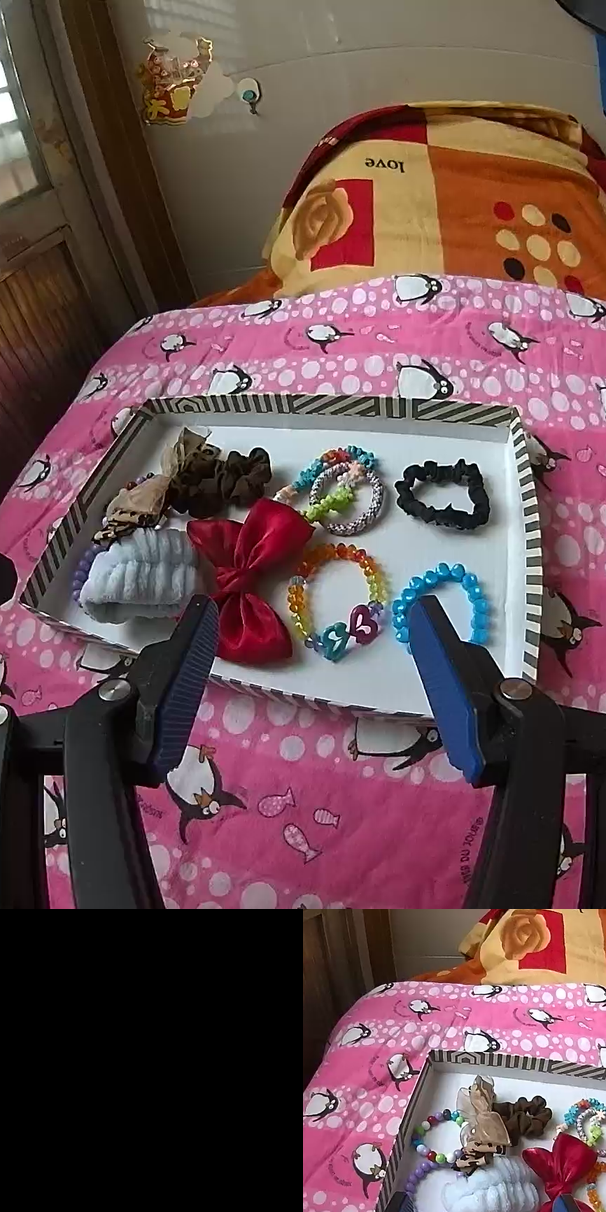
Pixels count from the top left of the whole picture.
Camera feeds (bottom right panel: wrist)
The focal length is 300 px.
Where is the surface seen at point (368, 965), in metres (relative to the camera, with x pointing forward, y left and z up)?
(0.728, 0.217, 0.249)

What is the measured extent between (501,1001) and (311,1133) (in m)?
0.349

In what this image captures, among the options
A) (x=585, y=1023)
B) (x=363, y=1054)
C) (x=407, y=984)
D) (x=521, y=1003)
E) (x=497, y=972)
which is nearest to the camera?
(x=363, y=1054)

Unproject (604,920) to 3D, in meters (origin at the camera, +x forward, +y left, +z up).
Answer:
(0.537, -0.296, 0.313)

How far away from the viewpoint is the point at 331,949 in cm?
59.5

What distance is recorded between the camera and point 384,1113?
33.7 centimetres

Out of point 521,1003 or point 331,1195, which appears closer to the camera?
point 331,1195

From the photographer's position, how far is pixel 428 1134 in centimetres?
31.2

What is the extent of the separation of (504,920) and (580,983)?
0.714 feet

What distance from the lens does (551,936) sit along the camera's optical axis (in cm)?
53.2

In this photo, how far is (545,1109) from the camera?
1.007 feet

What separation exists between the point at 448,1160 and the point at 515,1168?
0.072m

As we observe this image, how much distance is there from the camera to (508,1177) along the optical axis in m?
0.218

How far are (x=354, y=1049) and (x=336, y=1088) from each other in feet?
0.236

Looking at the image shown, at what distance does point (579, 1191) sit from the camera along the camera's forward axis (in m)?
0.248

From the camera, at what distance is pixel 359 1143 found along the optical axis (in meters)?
0.303
